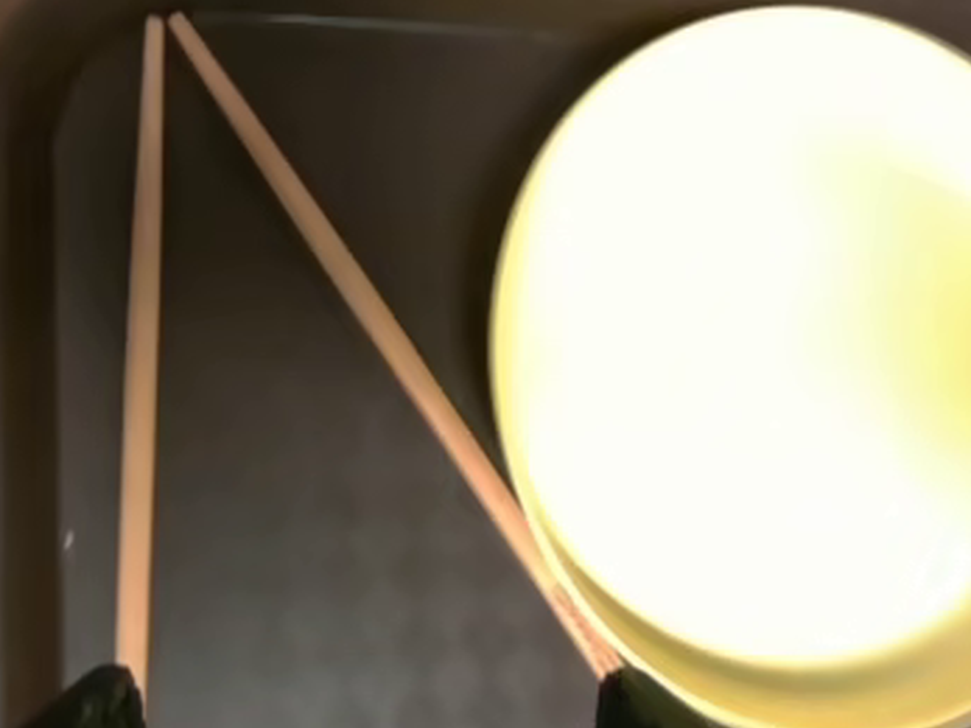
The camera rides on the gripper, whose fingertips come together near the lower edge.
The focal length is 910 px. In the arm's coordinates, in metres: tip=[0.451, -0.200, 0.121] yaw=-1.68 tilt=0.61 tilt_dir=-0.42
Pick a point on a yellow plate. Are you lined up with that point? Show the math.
Yellow plate: at (826, 387)
Where the gripper would land if it went straight down: (241, 604)
Offset right in the picture: about 0.158 m
Offset up in the picture: about 0.056 m
Picture right, in the arm's axes = (cos(yaw), sin(yaw)) = (cos(-1.68), sin(-1.68)) = (-0.109, -0.994)
Picture up, in the arm's axes = (-sin(yaw), cos(yaw)) = (0.994, -0.109)
Move = offset right * picture right + offset up * picture up = 0.158 * (-0.109, -0.994) + 0.056 * (0.994, -0.109) = (0.038, -0.163) m
Target = tip + move = (0.451, -0.200) + (0.038, -0.163) = (0.489, -0.363) m
Distance to move = sqrt(0.038^2 + (-0.163)^2) = 0.167 m
Lined up (within 0.02 m)? 0.167 >= 0.02, so no
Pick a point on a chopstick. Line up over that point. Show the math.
Chopstick: at (314, 228)
Where the gripper would land if it went straight down: (241, 604)
Offset right in the picture: about 0.016 m
Offset up in the picture: about 0.091 m
Picture right, in the arm's axes = (cos(yaw), sin(yaw)) = (cos(-1.68), sin(-1.68)) = (-0.109, -0.994)
Picture up, in the arm's axes = (-sin(yaw), cos(yaw)) = (0.994, -0.109)
Move = offset right * picture right + offset up * picture up = 0.016 * (-0.109, -0.994) + 0.091 * (0.994, -0.109) = (0.089, -0.026) m
Target = tip + move = (0.451, -0.200) + (0.089, -0.026) = (0.540, -0.226) m
Distance to move = sqrt(0.089^2 + (-0.026)^2) = 0.093 m
Lined up already (within 0.02 m)? 0.093 >= 0.02, so no
